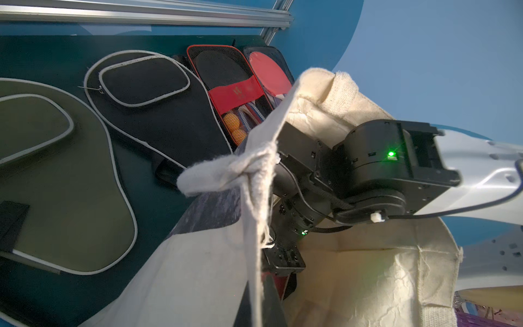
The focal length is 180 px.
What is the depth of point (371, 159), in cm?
13.6
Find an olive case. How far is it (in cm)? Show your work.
Position in the image: (56, 184)
Opposite edges: (68, 92), (68, 272)
Size in pixels = 272 - 92 = 180 px
Real size: about 23.0 cm
Distance from the camera = focal length * real size / size in pixels = 180 * 23.0 / 180 = 23.0 cm
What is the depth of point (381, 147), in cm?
13.5
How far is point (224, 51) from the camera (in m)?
0.46
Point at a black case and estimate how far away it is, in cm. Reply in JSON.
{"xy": [158, 113], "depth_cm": 31.4}
